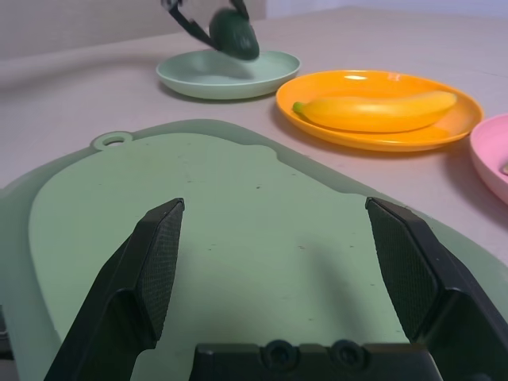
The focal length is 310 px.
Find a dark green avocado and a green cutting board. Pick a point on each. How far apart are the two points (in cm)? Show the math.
Dark green avocado: pixel (232, 32), depth ≈ 34.9 cm
Green cutting board: pixel (278, 261), depth ≈ 17.1 cm
Gap across the image ≈ 21.9 cm
Depth gap = 34.9 − 17.1 = 17.8 cm
Total distance = √(gap across the image² + depth gap²) = √(21.9² + 17.8²) = 28.2 cm
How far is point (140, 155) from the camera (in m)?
0.266
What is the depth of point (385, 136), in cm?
27.1
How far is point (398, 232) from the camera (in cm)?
9.9
